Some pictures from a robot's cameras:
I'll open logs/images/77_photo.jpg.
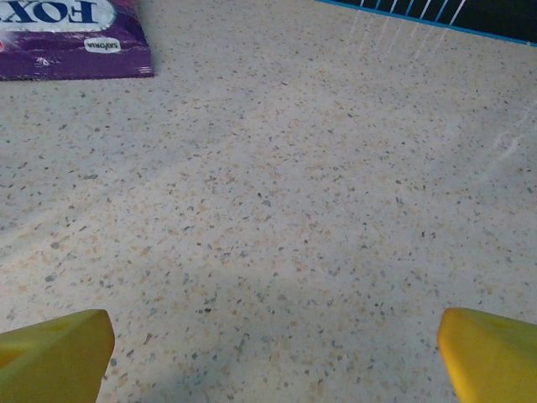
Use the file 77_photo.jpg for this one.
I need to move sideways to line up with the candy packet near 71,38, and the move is 0.14 metres left.
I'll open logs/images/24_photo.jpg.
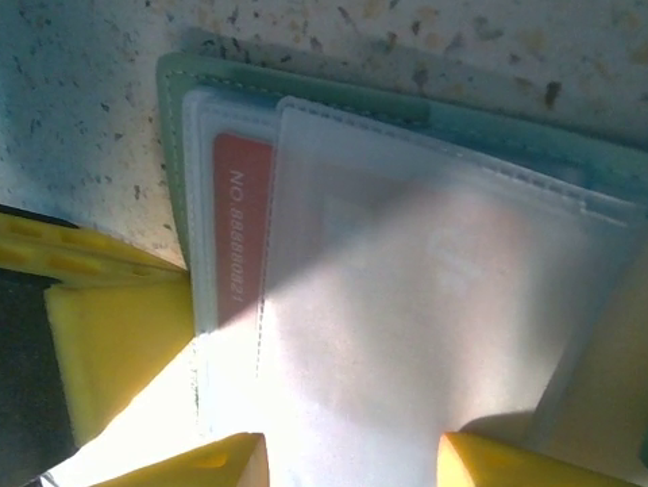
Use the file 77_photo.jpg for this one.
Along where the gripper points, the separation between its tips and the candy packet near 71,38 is 0.18 metres.
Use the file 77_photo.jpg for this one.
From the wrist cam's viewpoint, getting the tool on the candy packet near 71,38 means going up.
